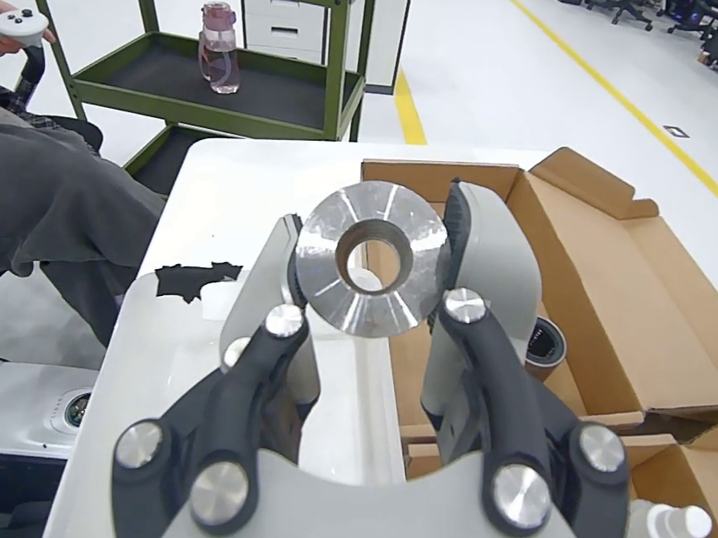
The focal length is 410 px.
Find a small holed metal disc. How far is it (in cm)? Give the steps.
Location: (363, 213)
Edge pixels: (355, 335), (386, 182)
Span in the image = √((386 - 355)² + (335 - 182)²) = 156 px
True span ≈ 4.1 cm
Depth = focal length × true span / span in the image = 410 × 4.1 / 156 = 10.8 cm
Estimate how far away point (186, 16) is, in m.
2.40
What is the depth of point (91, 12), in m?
2.31
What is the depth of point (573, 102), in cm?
228.7
